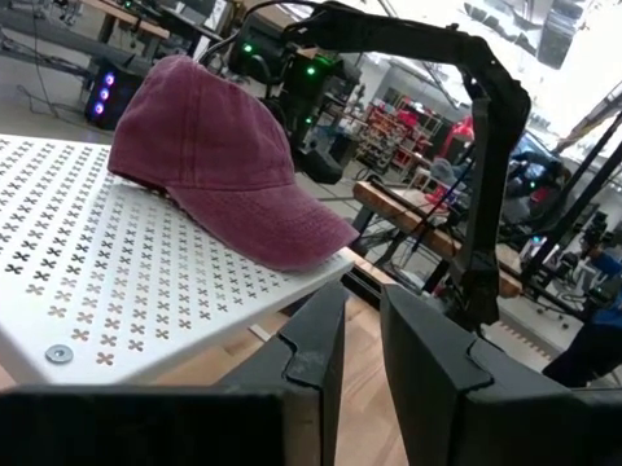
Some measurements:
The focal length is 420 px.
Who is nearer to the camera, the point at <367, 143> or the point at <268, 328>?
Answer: The point at <268, 328>.
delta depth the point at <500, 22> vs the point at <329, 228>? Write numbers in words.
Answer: Twelve feet.
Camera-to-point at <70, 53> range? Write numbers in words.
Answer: Eleven feet.
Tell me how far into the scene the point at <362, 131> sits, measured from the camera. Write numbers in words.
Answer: Sixteen feet.
